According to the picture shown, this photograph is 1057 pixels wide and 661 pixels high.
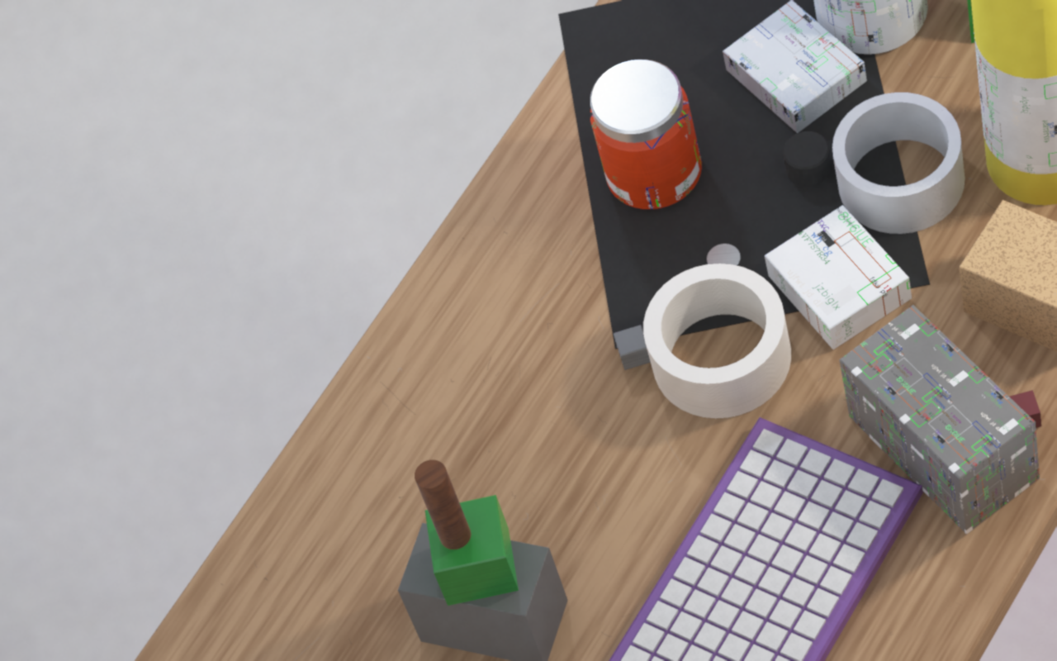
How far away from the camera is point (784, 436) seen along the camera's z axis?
222.8cm

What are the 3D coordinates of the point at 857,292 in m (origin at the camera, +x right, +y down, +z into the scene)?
(0.237, -0.027, 2.263)

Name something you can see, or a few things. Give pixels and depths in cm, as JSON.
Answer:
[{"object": "jar", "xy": [645, 135], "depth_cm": 228.9}, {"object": "box", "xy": [838, 277], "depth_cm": 227.3}]

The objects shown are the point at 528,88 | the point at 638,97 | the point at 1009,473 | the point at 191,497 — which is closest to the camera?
the point at 1009,473

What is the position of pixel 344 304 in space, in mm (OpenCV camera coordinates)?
(-206, -29, 3519)

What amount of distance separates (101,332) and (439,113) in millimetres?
464

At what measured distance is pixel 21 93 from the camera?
3.767m

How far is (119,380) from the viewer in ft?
11.540

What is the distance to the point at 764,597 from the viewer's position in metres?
2.159

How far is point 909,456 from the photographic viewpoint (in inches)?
85.72

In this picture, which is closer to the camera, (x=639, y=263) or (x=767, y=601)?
(x=767, y=601)

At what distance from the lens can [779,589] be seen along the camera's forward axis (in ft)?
7.088

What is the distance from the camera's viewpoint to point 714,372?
222.6 centimetres

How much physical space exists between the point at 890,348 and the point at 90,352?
5.114 ft

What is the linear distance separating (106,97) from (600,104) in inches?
60.76

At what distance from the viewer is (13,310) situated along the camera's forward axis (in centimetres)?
359.6

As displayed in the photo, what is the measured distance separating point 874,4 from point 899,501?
40.0cm

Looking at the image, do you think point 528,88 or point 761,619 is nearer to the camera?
point 761,619
